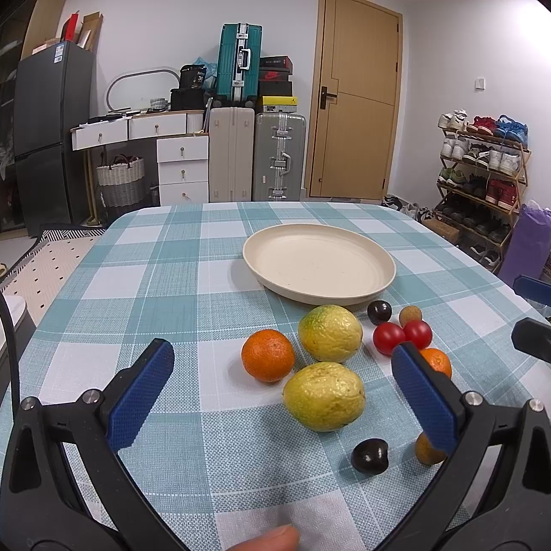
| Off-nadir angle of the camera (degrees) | 58 |
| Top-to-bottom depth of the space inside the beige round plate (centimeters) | 2.4 |
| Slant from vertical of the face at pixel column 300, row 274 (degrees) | 89 |
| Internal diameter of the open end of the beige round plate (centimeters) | 19.0 |
